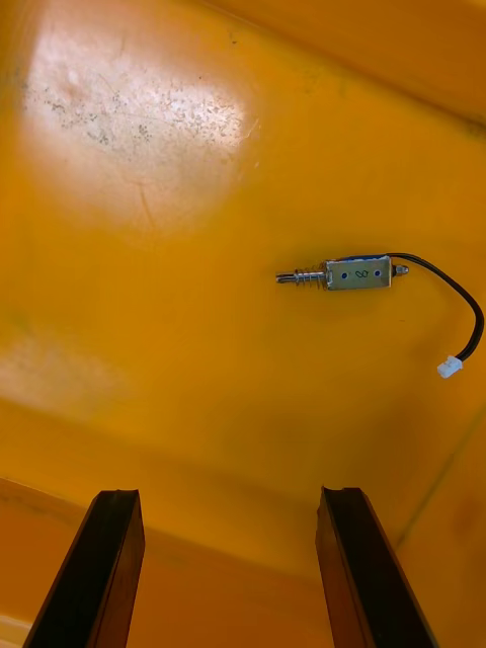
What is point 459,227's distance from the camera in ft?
0.628

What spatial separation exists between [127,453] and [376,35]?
0.753 ft

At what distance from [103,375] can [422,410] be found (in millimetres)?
175

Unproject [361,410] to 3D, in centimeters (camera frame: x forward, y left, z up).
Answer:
(21.7, -7.0, -5.3)

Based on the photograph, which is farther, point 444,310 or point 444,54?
point 444,310

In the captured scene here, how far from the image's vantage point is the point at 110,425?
22.1 cm

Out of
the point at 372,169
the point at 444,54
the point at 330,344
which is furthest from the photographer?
the point at 330,344

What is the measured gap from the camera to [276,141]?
18.3 centimetres

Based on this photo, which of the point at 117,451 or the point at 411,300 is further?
the point at 117,451

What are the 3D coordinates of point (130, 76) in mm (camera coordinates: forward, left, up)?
(176, 46, 106)

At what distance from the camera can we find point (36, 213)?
0.631ft

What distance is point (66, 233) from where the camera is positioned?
19.5 cm

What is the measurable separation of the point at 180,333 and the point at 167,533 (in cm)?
12.7

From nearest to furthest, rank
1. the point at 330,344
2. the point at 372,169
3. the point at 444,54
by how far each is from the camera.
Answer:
1. the point at 444,54
2. the point at 372,169
3. the point at 330,344

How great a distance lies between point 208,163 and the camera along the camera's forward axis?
18.6cm

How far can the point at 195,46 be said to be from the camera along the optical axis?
0.568ft

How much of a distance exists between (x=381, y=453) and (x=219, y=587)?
12.0 cm

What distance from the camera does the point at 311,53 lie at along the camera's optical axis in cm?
17.3

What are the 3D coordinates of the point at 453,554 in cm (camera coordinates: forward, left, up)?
(20.6, -11.5, -12.6)

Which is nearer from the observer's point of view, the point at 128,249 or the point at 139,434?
the point at 128,249

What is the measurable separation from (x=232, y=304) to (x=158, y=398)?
0.218 feet

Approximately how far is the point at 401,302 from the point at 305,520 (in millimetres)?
141

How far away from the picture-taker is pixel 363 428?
0.722 feet
